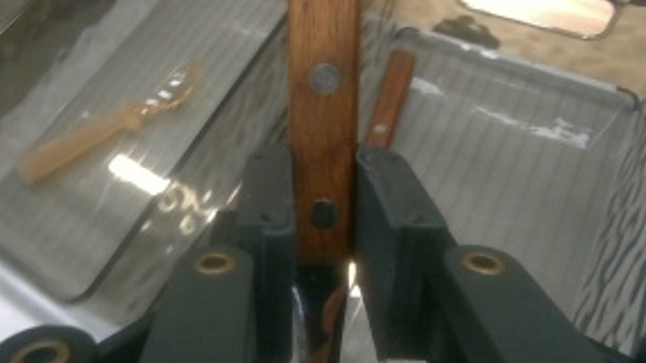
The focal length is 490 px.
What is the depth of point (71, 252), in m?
0.29
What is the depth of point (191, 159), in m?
0.22
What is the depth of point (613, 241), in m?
0.22
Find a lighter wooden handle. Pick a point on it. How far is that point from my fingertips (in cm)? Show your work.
Where the fingertips would meet: at (317, 178), depth ≈ 11.2 cm
Lighter wooden handle: at (60, 150), depth ≈ 30.8 cm
Forward = object depth - fingertip depth = 30.8 - 11.2 = 19.6 cm
Right of the fingertips ≈ -14.5 cm
Down from the fingertips ≈ -0.6 cm
Distance = √(forward² + right² + down²) = √(19.6² + (-14.5)² + (-0.6)²) = 24.4 cm
